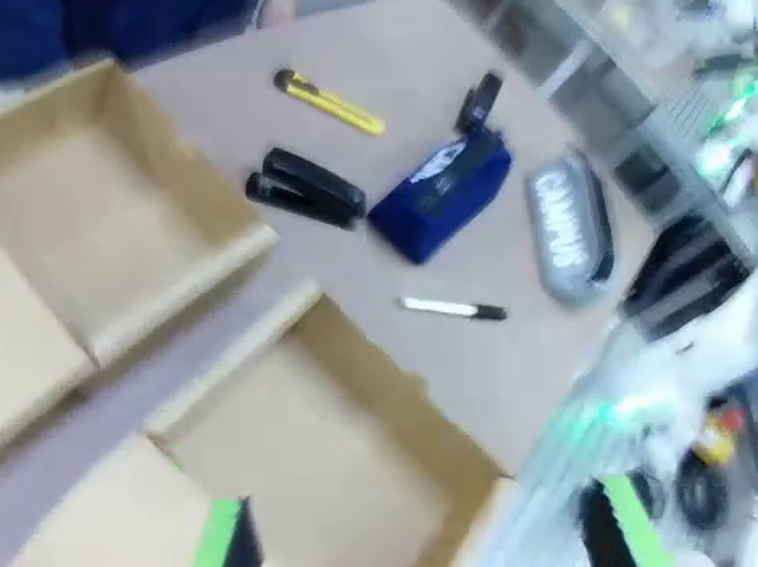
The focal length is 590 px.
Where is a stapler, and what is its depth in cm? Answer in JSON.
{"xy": [292, 184], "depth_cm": 54.9}
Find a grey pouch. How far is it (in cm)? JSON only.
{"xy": [573, 235], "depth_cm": 75.4}
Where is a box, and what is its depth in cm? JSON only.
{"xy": [110, 211], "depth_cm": 47.2}
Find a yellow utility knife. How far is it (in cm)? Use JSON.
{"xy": [289, 79], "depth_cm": 63.5}
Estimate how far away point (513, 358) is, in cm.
65.9
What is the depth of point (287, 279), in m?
0.543
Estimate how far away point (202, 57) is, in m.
0.594
